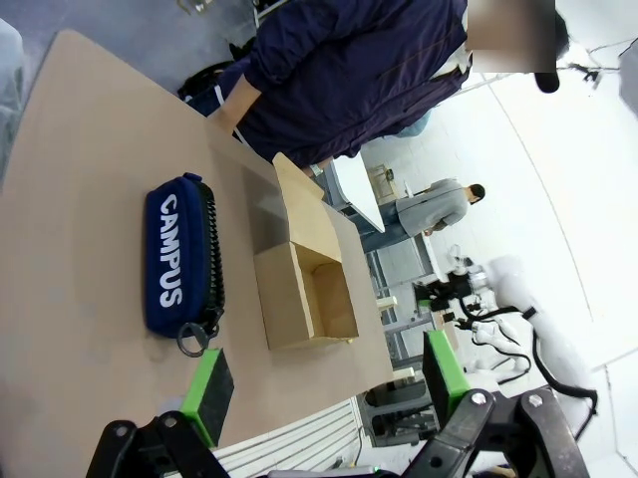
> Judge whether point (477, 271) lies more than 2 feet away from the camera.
Yes
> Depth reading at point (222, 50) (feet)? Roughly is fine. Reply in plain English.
In camera coordinates, point (222, 50) has a depth of 9 feet.
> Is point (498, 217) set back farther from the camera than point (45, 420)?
Yes
